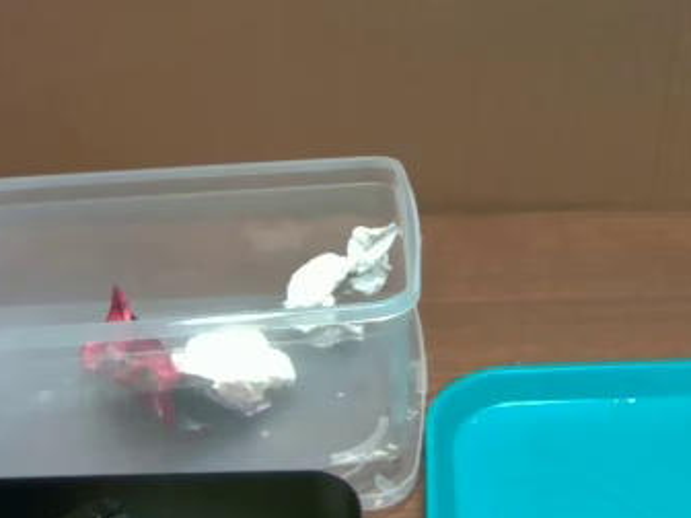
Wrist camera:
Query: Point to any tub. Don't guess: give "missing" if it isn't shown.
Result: x=393, y=321
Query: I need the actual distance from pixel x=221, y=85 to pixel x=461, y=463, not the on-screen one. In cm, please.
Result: 39.0 cm.
